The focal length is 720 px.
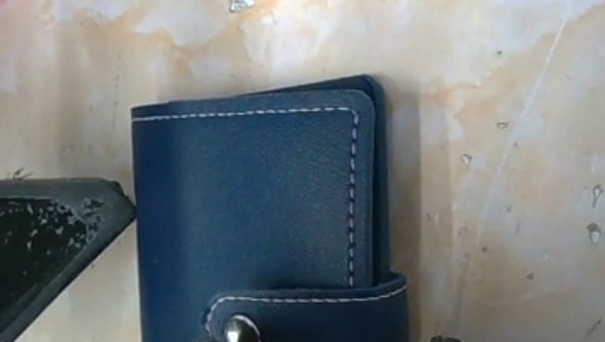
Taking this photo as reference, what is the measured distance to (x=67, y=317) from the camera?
0.24 meters

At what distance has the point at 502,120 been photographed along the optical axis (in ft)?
0.46

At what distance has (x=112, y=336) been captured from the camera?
8.78 inches

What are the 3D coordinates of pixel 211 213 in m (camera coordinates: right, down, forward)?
(-0.021, 0.010, 0.172)

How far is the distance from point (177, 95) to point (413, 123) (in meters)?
0.07

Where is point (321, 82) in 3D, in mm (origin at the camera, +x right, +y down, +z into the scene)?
(5, -19, 164)

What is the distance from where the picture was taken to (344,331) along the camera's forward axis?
0.466ft

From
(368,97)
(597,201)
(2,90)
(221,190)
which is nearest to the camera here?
(597,201)

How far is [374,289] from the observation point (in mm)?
143

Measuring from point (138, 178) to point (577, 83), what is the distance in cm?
11.1

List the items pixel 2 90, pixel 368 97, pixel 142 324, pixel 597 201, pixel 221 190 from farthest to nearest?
pixel 2 90
pixel 142 324
pixel 221 190
pixel 368 97
pixel 597 201

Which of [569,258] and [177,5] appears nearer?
[569,258]

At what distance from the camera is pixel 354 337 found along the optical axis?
141 mm

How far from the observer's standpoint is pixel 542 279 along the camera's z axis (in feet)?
0.44

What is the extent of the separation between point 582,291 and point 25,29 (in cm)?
19.3

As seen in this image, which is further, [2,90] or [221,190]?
[2,90]

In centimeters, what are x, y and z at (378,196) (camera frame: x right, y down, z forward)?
(1.6, 0.6, 15.0)

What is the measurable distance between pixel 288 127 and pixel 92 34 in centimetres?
9.2

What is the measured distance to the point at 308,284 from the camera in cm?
15.3

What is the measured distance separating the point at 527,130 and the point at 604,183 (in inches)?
0.70

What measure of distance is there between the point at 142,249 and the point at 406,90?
3.28 inches

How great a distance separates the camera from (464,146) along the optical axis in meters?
0.14
